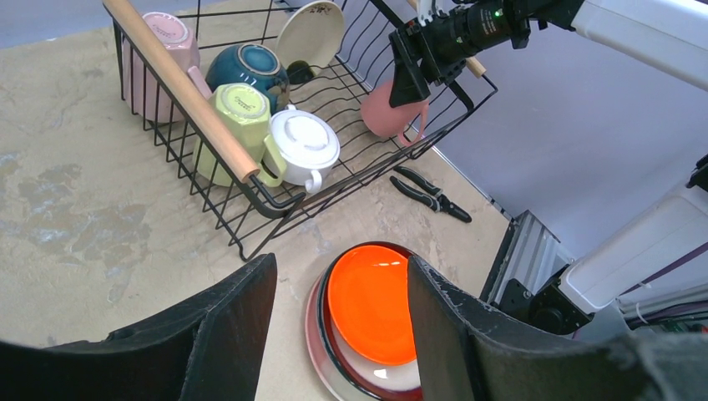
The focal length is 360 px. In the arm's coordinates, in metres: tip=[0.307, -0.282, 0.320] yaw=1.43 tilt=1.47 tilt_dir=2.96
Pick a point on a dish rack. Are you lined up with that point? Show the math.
Dish rack: pixel (184, 90)
Spot straight below the gripper: (223, 381)
Gap right in the image ~ -0.102 m
Gap up in the image ~ 0.175 m
Image right, in the arm's axes = (cos(yaw), sin(yaw)) = (cos(1.43), sin(1.43)) = (0.140, 0.990)
Image up, in the arm's axes = (-sin(yaw), cos(yaw)) = (-0.990, 0.140)
Move = gap right * image right + gap up * image up = -0.102 * (0.140, 0.990) + 0.175 * (-0.990, 0.140) = (-0.188, -0.076) m
New position = tip + move = (0.307, -0.282) + (-0.188, -0.076) = (0.119, -0.358) m
Distance to move = sqrt((-0.188)**2 + (-0.076)**2) = 0.203 m
Lined up (within 0.02 m)? 0.203 >= 0.02, so no
